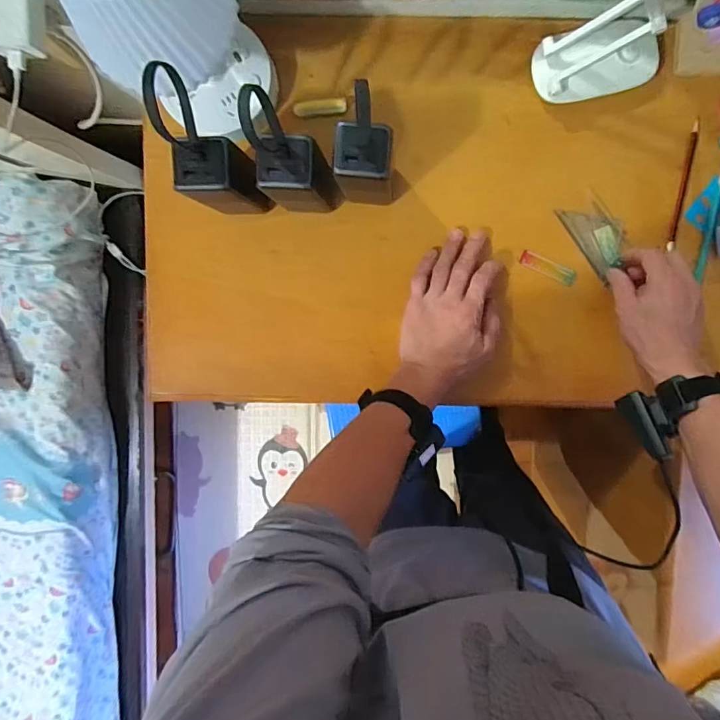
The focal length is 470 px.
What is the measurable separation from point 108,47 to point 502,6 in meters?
0.400

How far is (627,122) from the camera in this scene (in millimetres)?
505

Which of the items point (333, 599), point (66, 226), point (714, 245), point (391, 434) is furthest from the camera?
point (66, 226)

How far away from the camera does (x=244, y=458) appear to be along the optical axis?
1413 mm

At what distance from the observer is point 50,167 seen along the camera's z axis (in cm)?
85.9

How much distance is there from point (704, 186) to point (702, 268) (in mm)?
96

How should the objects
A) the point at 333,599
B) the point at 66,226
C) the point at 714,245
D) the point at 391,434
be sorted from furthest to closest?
the point at 66,226 > the point at 714,245 > the point at 391,434 > the point at 333,599

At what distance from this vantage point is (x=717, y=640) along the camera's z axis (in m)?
0.583

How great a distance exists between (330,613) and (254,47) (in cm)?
54.1

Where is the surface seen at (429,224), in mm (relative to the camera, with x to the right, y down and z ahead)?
(85, -162, 544)

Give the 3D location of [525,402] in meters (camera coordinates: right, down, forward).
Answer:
(0.208, 0.051, 0.569)

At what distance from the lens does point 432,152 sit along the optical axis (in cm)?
53.1

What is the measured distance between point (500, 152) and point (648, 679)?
50.7cm

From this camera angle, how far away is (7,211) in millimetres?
886

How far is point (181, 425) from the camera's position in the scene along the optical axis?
1398 mm

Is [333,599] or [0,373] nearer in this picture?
[333,599]

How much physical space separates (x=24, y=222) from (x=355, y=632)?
36.98 inches

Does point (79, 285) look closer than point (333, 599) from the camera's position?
No

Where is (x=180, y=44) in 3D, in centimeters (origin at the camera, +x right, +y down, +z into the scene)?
(-13.9, -25.0, 36.9)

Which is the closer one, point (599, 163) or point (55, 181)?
point (599, 163)

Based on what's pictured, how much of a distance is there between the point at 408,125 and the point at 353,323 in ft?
0.785

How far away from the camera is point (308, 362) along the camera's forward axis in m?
0.581

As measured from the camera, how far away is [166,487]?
4.721ft
